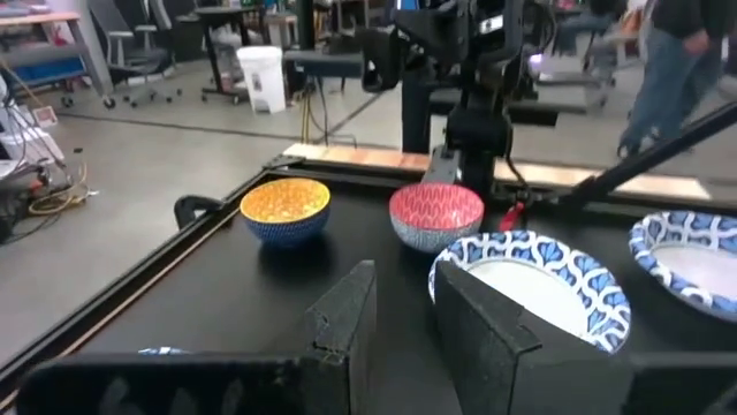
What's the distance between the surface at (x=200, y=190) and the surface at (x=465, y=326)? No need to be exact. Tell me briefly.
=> Around 9 ft.
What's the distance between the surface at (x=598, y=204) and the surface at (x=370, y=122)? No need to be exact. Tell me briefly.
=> Around 10 ft.
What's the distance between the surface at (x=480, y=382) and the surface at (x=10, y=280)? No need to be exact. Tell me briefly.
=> Around 8 ft.
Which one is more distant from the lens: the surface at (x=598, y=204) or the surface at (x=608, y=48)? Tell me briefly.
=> Probably the surface at (x=608, y=48).
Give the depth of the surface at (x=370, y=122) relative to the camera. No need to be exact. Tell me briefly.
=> Depth: 11 ft.
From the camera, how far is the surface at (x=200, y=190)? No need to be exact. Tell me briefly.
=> About 8 ft from the camera.
